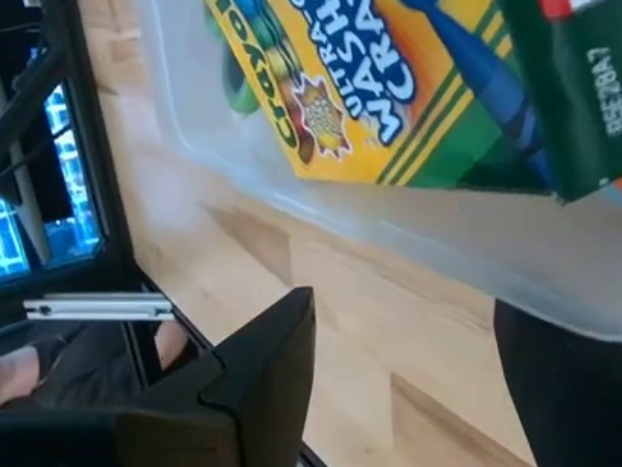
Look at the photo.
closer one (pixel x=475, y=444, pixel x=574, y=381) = pixel x=574, y=381
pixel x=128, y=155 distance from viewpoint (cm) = 47.2
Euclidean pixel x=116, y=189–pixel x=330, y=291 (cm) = 39.8
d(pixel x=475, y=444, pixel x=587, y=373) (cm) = 11.1
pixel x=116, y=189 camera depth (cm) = 54.6
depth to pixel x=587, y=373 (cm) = 6.6
